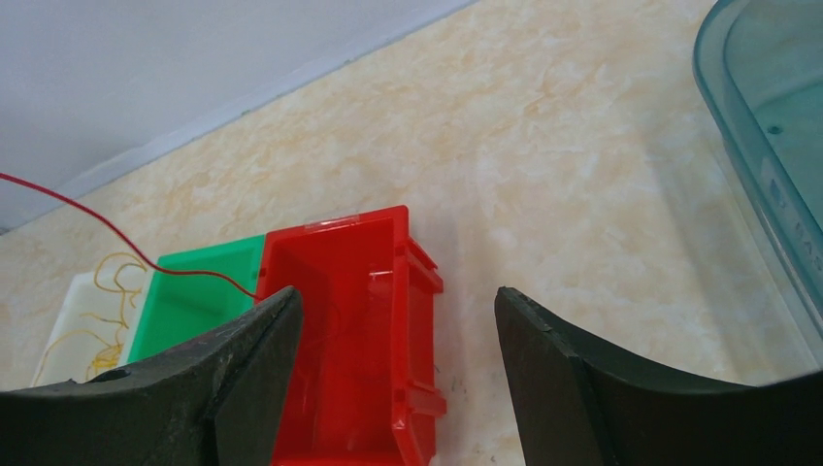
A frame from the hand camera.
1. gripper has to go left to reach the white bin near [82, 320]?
Yes
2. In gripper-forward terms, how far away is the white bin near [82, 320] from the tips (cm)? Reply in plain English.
Looks like 11.5 cm.
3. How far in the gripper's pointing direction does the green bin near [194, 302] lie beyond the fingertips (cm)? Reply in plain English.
Close to 12.1 cm.
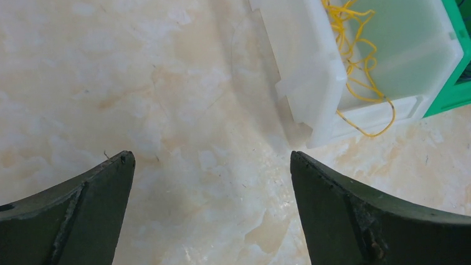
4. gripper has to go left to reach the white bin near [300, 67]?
No
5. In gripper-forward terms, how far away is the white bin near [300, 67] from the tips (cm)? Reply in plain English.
Looks like 8.6 cm.
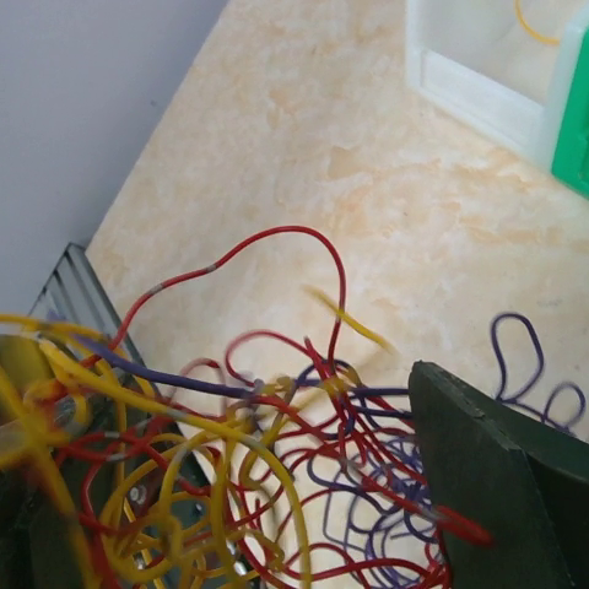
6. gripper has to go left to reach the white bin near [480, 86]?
No
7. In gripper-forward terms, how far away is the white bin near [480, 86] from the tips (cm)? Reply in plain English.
Looks like 17.7 cm.
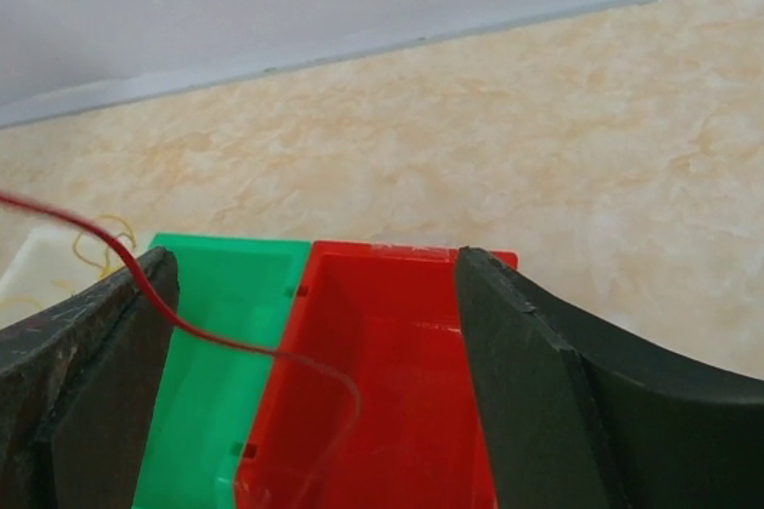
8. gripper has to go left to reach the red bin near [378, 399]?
No
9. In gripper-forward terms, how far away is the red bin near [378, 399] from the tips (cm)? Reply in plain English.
Looks like 5.7 cm.
